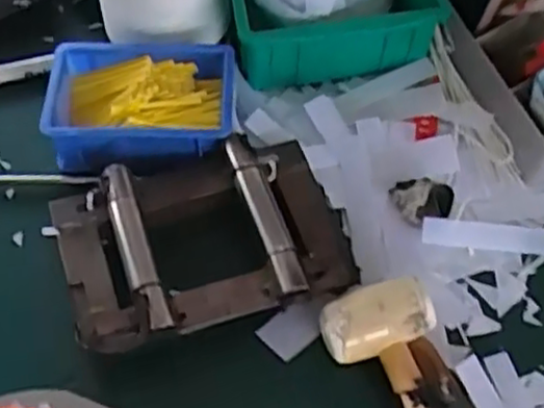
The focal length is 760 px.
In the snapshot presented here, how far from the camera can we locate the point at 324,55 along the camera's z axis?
63.3 cm

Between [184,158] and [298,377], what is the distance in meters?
0.192

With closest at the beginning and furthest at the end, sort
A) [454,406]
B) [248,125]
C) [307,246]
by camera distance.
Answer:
[454,406], [307,246], [248,125]

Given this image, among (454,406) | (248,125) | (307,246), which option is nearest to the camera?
(454,406)

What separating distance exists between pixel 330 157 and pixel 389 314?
15.3 centimetres

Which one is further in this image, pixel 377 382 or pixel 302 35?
pixel 302 35

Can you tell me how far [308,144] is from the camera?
1.999 ft

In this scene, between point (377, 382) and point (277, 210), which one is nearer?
point (377, 382)

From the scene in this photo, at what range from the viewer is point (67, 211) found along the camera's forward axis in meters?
0.555

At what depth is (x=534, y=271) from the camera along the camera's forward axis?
1.888ft

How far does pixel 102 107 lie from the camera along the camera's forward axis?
0.593 metres

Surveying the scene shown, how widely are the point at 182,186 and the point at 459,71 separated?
0.896 ft

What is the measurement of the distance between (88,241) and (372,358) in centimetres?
21.8

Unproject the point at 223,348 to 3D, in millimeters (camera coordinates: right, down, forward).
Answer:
(-35, 104, 547)

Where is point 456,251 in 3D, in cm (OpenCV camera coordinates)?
(14.0, 3.6, 57.7)

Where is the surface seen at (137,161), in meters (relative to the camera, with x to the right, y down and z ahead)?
(-0.106, -0.033, 0.597)

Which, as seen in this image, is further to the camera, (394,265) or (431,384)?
(394,265)

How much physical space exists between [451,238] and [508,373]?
0.107 m

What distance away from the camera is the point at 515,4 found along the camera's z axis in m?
0.614

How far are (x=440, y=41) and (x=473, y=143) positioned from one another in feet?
0.315

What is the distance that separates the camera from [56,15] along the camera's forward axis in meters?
0.703

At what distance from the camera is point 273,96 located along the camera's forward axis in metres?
0.664

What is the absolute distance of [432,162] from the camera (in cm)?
60.9
